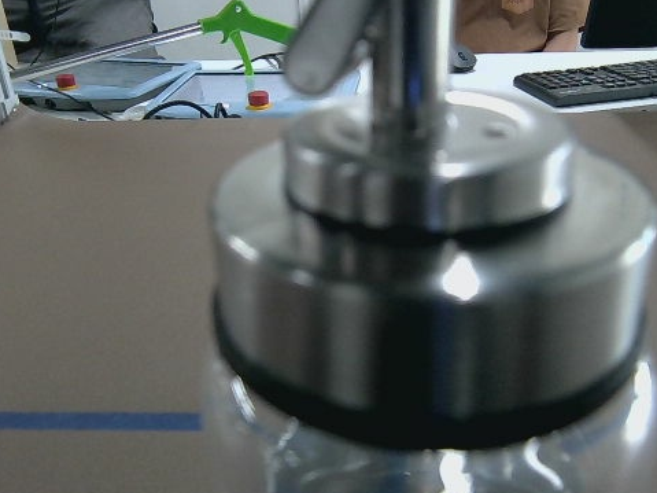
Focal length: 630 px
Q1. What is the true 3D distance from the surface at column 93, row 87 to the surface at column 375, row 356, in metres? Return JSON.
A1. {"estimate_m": 0.926}

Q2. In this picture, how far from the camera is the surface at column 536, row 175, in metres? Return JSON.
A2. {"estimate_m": 0.245}

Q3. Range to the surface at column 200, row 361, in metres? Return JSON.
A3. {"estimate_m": 0.306}

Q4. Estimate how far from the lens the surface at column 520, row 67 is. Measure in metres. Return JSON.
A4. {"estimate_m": 1.137}

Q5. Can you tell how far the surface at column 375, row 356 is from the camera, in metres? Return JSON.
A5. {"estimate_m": 0.216}

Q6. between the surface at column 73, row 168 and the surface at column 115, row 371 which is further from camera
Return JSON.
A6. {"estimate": "surface at column 73, row 168"}

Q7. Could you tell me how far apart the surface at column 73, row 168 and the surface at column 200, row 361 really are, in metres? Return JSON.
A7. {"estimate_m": 0.292}

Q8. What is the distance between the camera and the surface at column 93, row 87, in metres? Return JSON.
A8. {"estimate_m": 1.006}

